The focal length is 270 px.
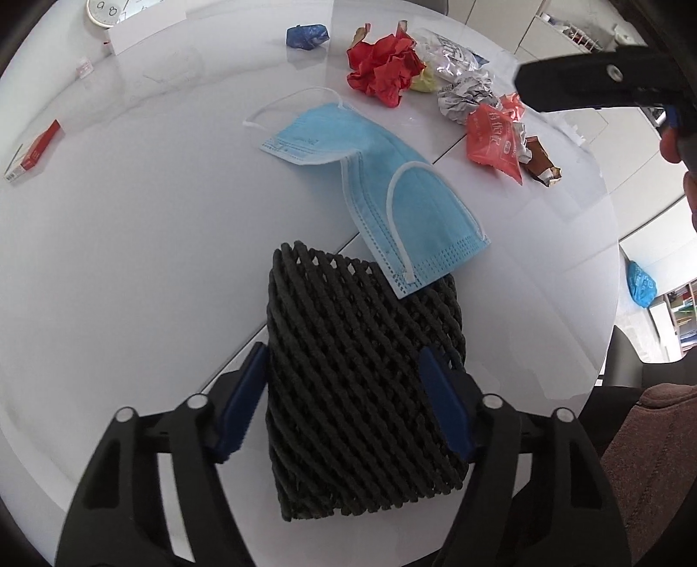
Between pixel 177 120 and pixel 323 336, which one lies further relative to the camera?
pixel 177 120

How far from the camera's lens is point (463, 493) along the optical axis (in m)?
0.107

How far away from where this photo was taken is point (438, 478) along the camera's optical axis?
3.73 inches

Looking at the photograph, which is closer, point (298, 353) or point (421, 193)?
point (298, 353)

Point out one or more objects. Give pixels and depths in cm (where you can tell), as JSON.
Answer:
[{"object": "worktop", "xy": [131, 244], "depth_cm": 12.9}, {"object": "wall clock", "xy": [101, 11]}, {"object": "black foam net", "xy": [362, 387]}]

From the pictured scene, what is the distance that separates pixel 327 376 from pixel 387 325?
0.035 metres

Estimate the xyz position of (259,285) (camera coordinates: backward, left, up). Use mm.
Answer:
(-132, 44, -1)

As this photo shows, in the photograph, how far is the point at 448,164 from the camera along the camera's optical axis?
0.586 feet

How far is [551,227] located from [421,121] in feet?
0.480

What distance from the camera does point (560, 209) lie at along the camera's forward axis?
0.190 metres

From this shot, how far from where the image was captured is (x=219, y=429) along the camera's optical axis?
0.064m

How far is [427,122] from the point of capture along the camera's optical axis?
194 mm

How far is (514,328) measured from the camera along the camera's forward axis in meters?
0.144

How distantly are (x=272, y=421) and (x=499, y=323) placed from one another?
5.37 inches

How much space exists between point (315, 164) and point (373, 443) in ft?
0.528

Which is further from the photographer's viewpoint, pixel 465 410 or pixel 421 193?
pixel 421 193

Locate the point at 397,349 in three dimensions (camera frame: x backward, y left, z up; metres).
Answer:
(-0.118, -0.024, -0.030)

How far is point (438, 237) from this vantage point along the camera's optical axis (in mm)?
135
